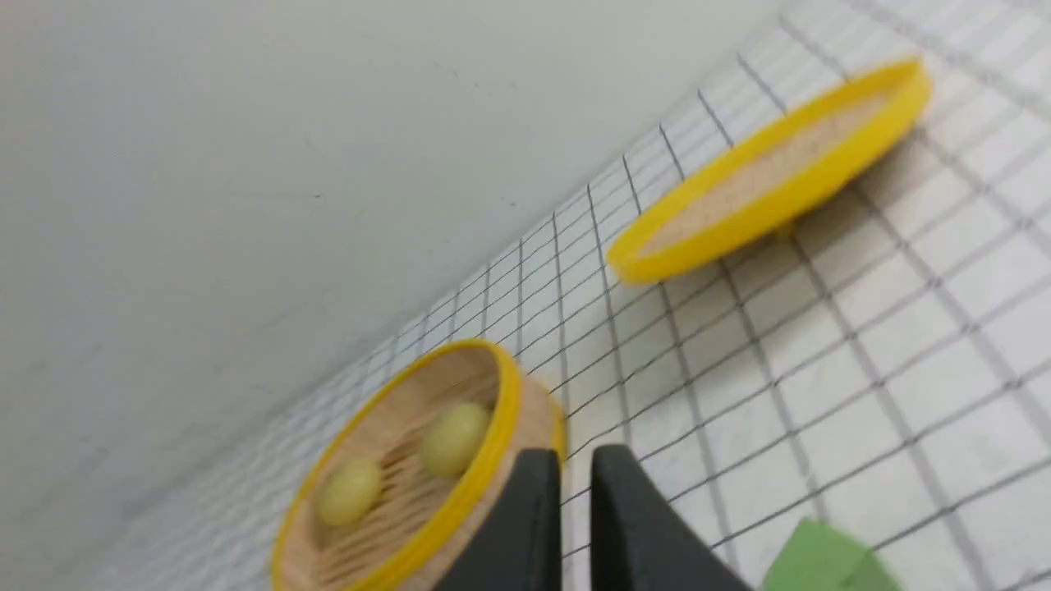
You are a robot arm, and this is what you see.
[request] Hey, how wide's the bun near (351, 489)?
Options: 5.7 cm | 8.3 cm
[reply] 5.7 cm
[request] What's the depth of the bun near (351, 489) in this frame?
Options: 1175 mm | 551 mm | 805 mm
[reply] 551 mm
